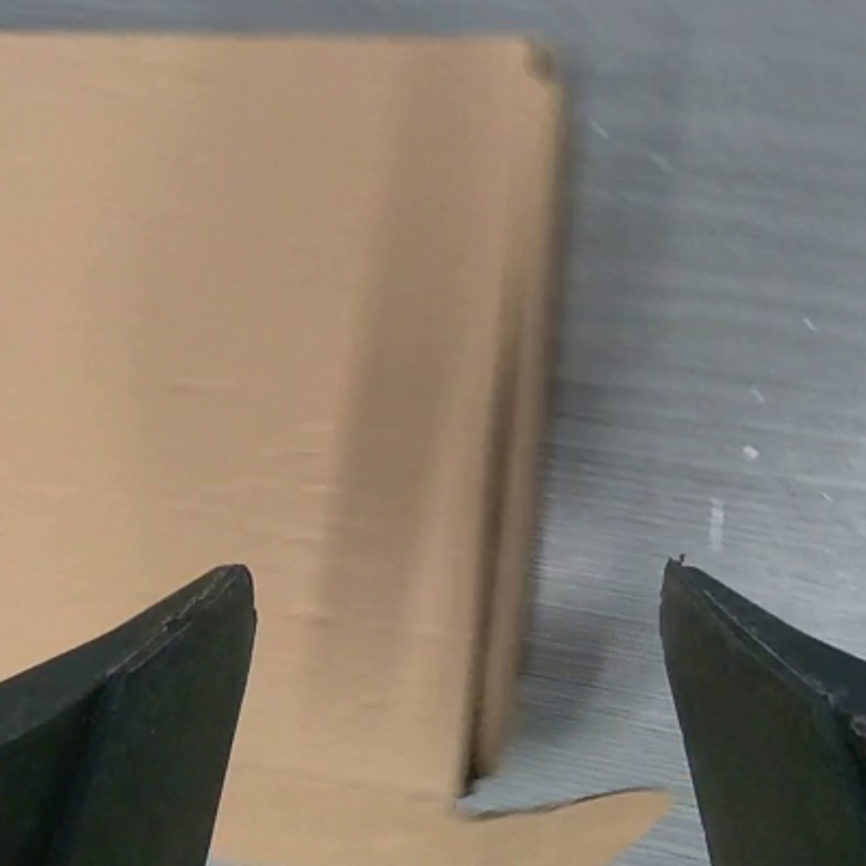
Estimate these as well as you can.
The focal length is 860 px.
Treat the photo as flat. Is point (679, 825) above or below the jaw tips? below
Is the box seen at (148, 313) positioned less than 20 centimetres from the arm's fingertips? yep
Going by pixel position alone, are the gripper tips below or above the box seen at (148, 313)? below
